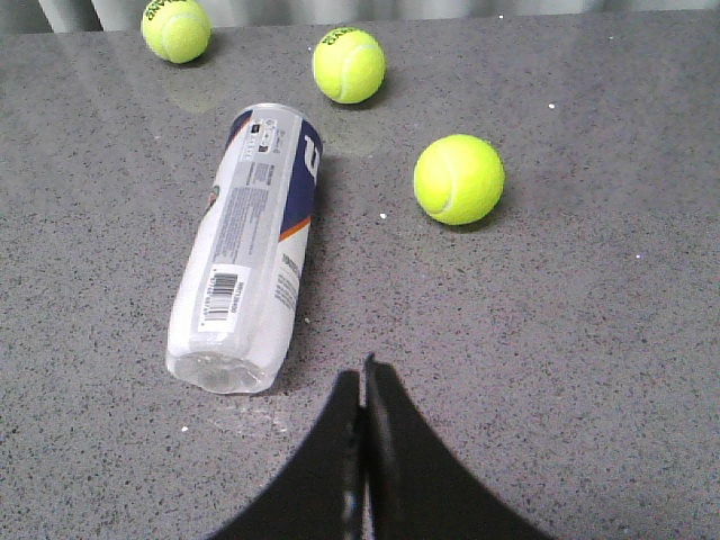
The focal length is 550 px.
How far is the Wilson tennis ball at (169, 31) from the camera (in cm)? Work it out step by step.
Actual span ≈ 6.8 cm
Endpoints: (142, 31), (210, 31)
Span in pixels = 210 − 142 = 68 px
Distance = focal length × actual span ÷ span in pixels = 550 × 6.8 ÷ 68 = 55.0 cm
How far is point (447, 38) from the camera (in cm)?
61.2
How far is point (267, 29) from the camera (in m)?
0.649
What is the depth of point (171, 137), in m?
0.530
